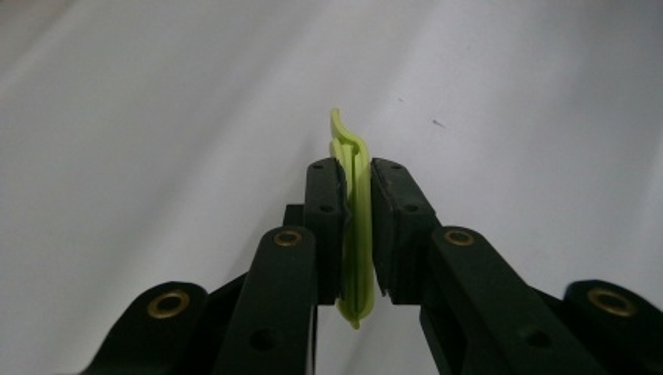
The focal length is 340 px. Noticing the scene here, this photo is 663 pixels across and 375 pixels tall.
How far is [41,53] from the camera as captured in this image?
0.153 m

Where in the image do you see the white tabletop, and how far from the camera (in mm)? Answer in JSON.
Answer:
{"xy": [157, 157], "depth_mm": 141}

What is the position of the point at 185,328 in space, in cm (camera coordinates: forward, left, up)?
(5.4, 2.3, -2.3)

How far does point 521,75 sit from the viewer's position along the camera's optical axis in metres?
0.154

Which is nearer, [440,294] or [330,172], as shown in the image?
[440,294]

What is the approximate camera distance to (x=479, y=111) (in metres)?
0.149

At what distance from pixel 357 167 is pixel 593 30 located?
15.2cm

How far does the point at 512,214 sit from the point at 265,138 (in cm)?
10.6

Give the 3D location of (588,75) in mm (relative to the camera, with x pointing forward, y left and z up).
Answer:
(154, -118, 51)

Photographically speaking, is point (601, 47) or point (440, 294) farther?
point (601, 47)

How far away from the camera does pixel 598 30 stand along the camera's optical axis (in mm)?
161

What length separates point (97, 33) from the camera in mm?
156

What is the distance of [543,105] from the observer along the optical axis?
15.0 cm

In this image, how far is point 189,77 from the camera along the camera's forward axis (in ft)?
0.496

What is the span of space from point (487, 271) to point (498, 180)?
0.091 meters

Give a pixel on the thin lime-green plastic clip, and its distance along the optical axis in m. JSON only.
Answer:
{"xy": [355, 227], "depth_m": 0.094}

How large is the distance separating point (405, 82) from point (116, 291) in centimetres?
14.5

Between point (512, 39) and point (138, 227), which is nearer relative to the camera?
point (138, 227)

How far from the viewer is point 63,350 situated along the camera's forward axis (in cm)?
12.0
